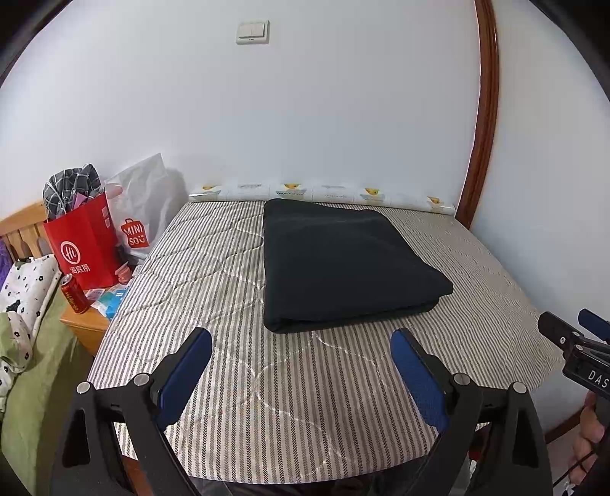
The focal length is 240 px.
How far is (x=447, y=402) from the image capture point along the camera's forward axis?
57 mm

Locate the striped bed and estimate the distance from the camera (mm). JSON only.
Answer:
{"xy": [228, 382], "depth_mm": 232}

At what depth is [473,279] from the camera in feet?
1.35

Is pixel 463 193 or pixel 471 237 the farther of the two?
pixel 463 193

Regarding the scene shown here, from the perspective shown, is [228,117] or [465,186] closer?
[228,117]

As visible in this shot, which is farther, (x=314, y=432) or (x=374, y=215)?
(x=374, y=215)

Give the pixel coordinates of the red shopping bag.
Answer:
(82, 243)

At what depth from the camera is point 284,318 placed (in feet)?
0.89

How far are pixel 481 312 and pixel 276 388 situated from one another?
37.8 centimetres

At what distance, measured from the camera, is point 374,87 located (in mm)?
511

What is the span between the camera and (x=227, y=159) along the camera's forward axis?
60.5 cm

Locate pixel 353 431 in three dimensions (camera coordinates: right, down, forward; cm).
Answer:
(5.5, 17.2, 19.1)

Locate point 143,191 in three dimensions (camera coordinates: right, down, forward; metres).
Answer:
(-0.423, -0.194, 0.509)

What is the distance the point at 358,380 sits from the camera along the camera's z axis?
0.796 ft

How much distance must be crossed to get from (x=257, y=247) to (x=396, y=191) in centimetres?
51.6

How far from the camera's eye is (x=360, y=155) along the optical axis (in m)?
0.63

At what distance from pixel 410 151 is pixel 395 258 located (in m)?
0.50

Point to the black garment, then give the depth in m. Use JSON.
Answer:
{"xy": [344, 267], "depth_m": 0.311}

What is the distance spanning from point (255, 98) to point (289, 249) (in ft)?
1.56

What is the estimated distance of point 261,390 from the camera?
0.748ft
